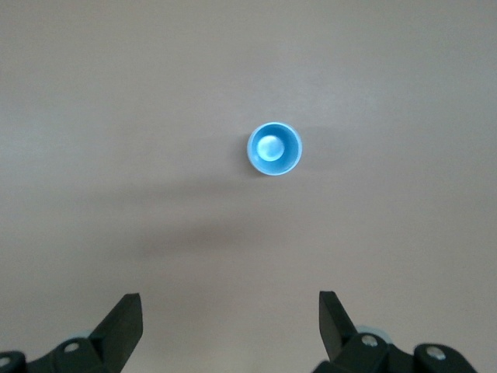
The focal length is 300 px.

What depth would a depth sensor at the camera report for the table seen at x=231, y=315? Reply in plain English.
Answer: The table seen at x=231, y=315 lies at roughly 603 mm from the camera.
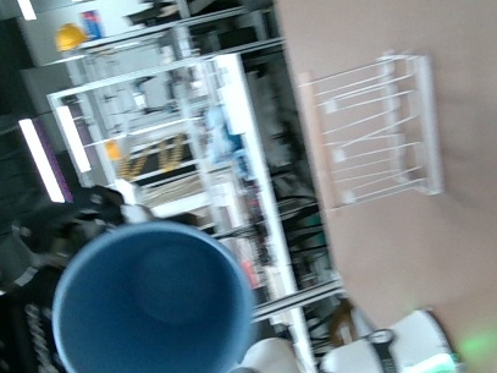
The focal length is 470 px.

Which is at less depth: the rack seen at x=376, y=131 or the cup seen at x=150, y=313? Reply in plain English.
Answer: Weighing the rack seen at x=376, y=131 against the cup seen at x=150, y=313 for camera distance, the nearer is the cup.
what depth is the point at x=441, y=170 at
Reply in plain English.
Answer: Along the camera's viewing axis, the point at x=441, y=170 is 783 mm out.
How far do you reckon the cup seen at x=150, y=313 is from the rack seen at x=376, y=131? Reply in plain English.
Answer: The vector from the cup seen at x=150, y=313 to the rack seen at x=376, y=131 has a length of 842 mm.
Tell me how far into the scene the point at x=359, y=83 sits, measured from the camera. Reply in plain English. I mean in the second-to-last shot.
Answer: Relative to the camera, the point at x=359, y=83 sits at a depth of 537 mm.
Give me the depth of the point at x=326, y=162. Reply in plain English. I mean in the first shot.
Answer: The depth at the point at x=326, y=162 is 558 mm.
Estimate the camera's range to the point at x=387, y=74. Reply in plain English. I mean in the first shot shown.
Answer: The depth at the point at x=387, y=74 is 534 mm.
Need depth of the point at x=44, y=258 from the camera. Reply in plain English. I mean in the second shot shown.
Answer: The distance between the camera and the point at x=44, y=258 comes out to 271 mm.
